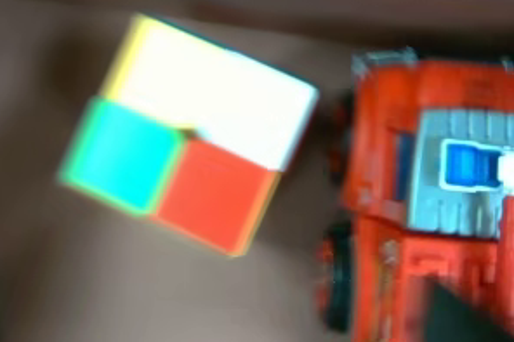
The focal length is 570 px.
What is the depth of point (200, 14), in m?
0.193
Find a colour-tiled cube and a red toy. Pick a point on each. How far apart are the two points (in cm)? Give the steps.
Colour-tiled cube: at (198, 113), depth ≈ 14.9 cm
Red toy: at (464, 167), depth ≈ 13.0 cm
Difference in the image plane ≈ 6.3 cm
Depth difference = 14.9 - 13.0 = 1.9 cm
Straight-line distance = √(difference in the image plane² + depth difference²) = √(6.3² + 1.9²) = 6.6 cm
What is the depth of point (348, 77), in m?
0.201
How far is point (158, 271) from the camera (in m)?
0.200
